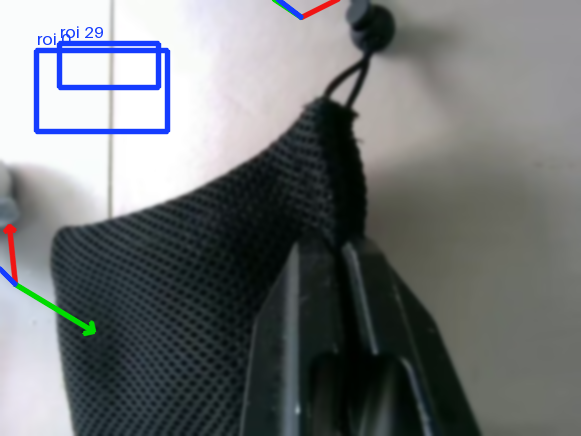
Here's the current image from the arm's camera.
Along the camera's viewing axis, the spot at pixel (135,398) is 13.1 cm out.
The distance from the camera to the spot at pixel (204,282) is 11.4 cm.
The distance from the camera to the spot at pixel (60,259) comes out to 16.0 cm.
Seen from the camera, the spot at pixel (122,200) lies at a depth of 19.9 cm.
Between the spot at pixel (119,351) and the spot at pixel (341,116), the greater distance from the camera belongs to the spot at pixel (119,351).
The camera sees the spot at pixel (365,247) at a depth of 7.7 cm.
